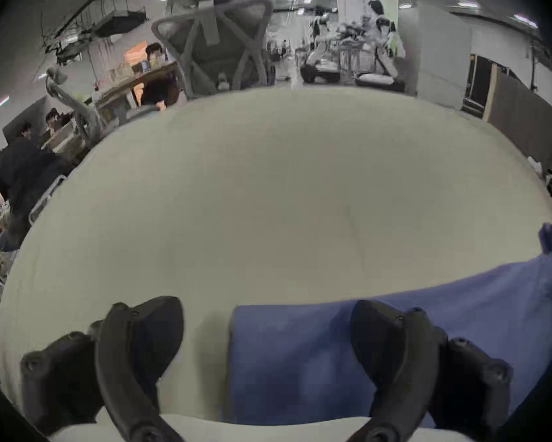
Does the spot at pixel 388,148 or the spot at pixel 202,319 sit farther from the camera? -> the spot at pixel 388,148
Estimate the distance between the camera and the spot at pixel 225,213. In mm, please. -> 175 millimeters
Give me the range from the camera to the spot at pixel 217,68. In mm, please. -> 660 millimeters
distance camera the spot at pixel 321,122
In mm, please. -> 304 millimeters
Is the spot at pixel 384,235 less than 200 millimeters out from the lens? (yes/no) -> yes
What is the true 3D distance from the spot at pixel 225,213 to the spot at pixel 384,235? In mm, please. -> 146 millimeters
